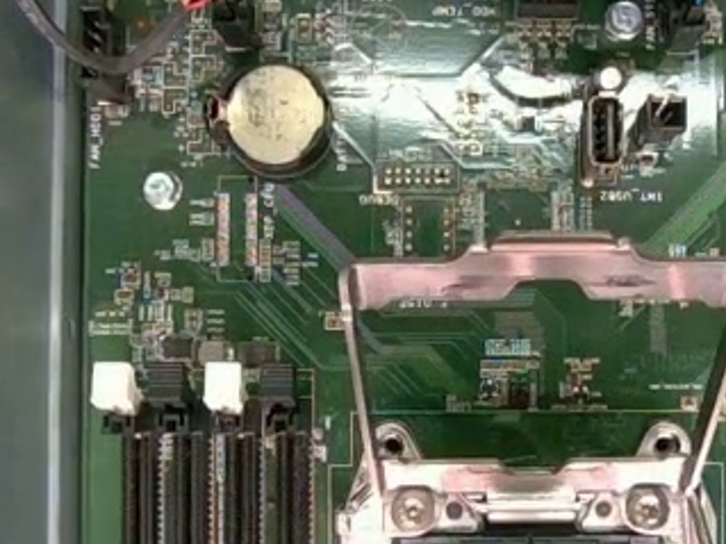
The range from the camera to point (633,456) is 17 cm.
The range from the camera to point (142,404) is 18 cm.
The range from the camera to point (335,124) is 19 cm.
